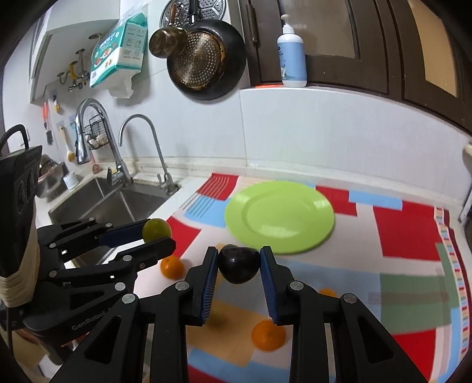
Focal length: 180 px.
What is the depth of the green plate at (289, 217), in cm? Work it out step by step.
True span ~ 21.4 cm
Edge pixels: (224, 217), (334, 217)
Span in the image = 334 - 224 = 110 px
Depth = focal length * true span / span in the image = 180 * 21.4 / 110 = 35.0 cm
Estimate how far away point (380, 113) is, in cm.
26.2
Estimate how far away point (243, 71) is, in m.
0.331
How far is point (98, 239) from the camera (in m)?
0.124
